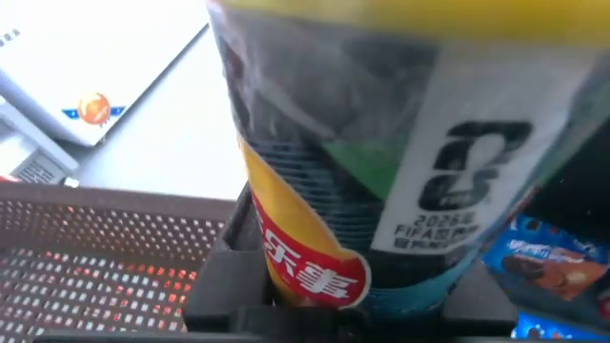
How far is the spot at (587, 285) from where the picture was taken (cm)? Approximately 45.6 cm.
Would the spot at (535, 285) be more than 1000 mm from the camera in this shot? No.
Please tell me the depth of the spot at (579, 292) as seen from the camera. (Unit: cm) The depth is 46.7 cm.
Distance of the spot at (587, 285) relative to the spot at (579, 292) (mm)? About 18 mm.
